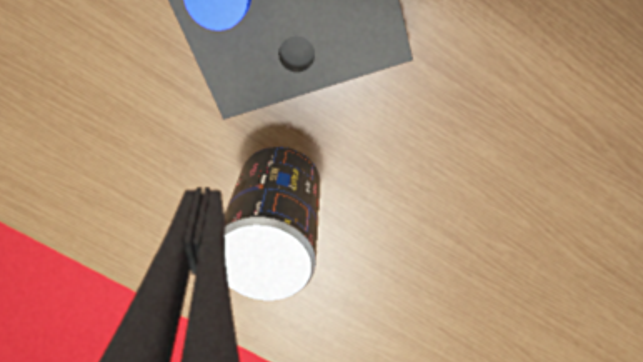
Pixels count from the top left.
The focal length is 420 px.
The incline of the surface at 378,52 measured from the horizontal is 0 deg.
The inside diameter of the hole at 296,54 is 2.6 cm.
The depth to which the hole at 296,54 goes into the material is 1.0 cm.
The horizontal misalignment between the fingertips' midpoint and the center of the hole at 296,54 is 2.0 cm.
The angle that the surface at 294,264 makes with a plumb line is 90 deg.
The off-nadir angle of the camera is 32 deg.
